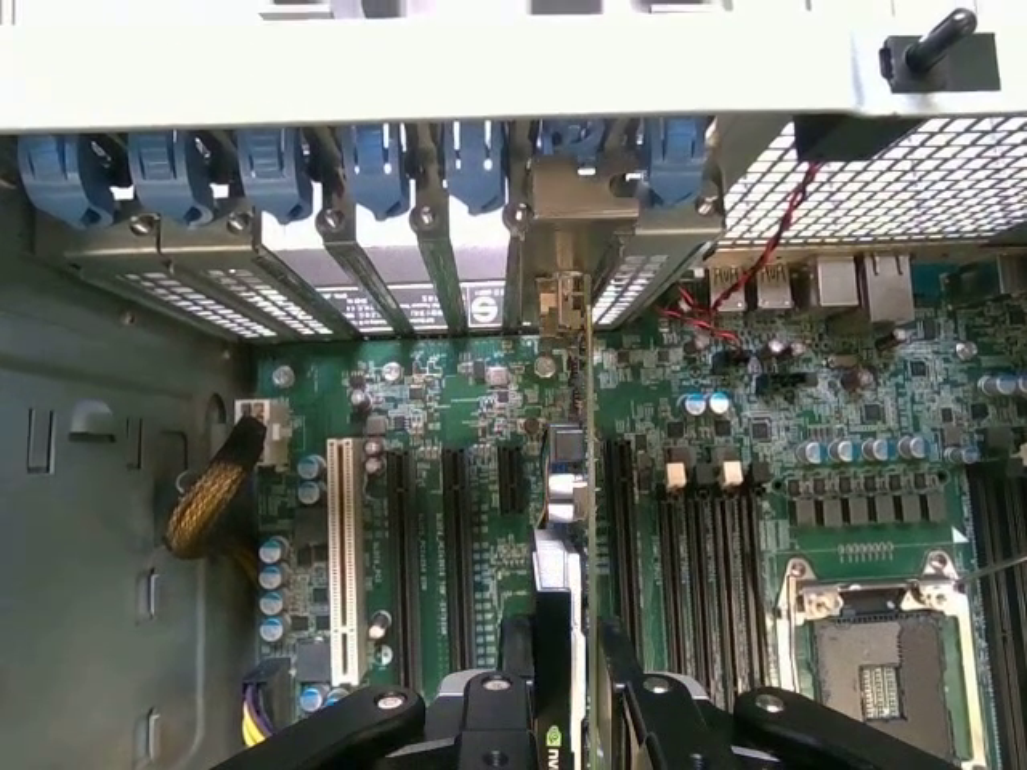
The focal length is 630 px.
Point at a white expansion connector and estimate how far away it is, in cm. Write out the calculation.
Location: (340, 547)
Edges: (345, 438), (349, 682)
Size in pixels = √((349 − 345)² + (682 − 438)²) = 244 px
Real size ≈ 8.6 cm
Depth = focal length × real size ÷ size in pixels = 630 × 8.6 ÷ 244 = 22.2 cm
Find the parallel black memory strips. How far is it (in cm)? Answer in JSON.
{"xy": [713, 538], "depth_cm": 23.9}
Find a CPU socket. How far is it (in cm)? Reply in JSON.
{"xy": [876, 660], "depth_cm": 23.6}
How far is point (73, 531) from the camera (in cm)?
14.5
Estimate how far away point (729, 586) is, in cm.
23.8
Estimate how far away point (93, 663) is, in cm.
15.0
